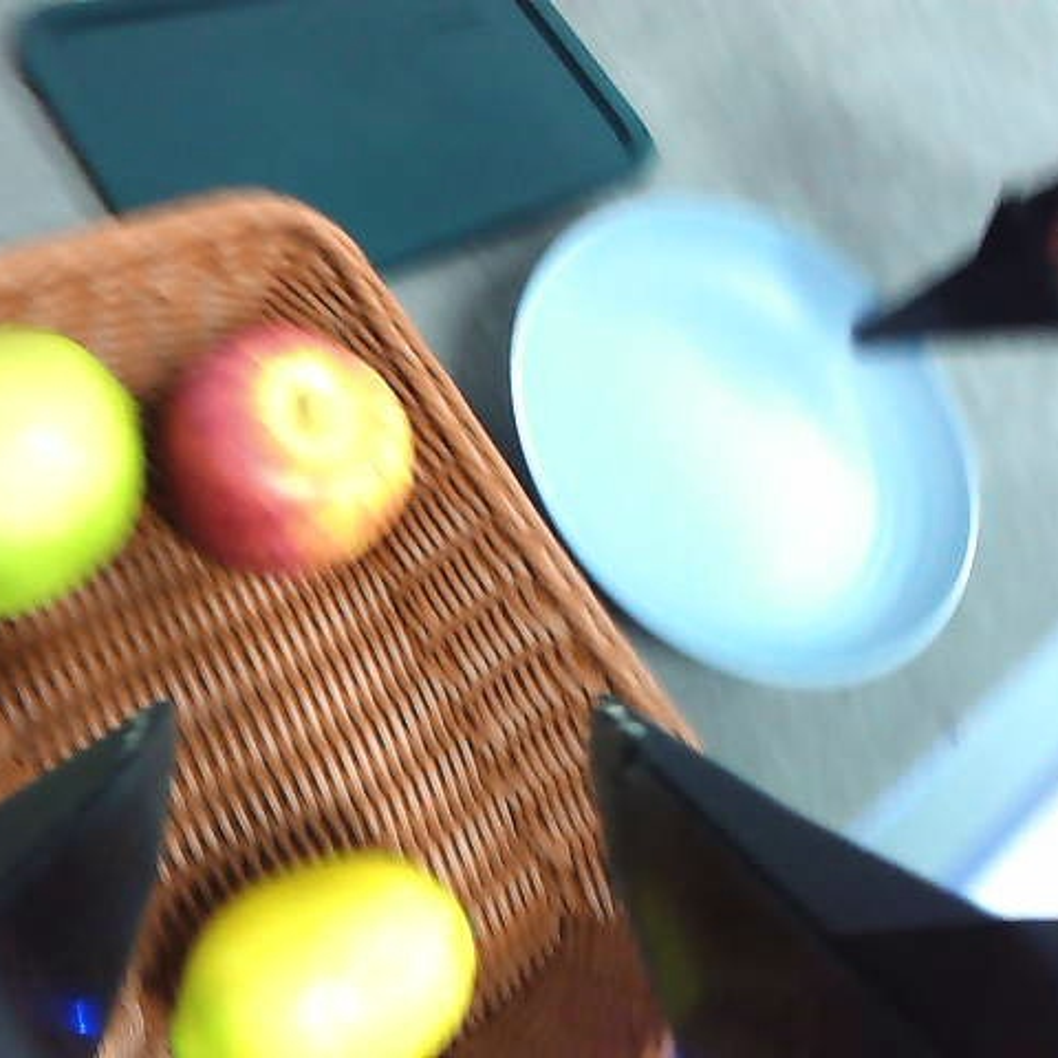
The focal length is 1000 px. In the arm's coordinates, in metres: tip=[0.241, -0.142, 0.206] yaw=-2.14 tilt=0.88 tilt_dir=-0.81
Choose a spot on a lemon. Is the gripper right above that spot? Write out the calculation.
Lemon: pixel (325, 959)
Spot straight below the gripper: (225, 918)
Gap right in the image ≈ 0.023 m
Gap up in the image ≈ -0.009 m
Image right, in the arm's axes = (cos(yaw), sin(yaw)) = (cos(-2.14), sin(-2.14)) = (-0.539, -0.842)
Image up, in the arm's axes = (-sin(yaw), cos(yaw)) = (0.842, -0.539)
Move = gap right · image right + gap up · image up = 0.023 · (-0.539, -0.842) + (-0.009) · (0.842, -0.539) = (-0.020, -0.015) m
Target = tip + move = (0.241, -0.142) + (-0.020, -0.015) = (0.221, -0.157) m
Length of the move = √((-0.020)² + (-0.015)²) = 0.025 m
Lined up (within 0.02 m)? 0.025 ≥ 0.02, so no
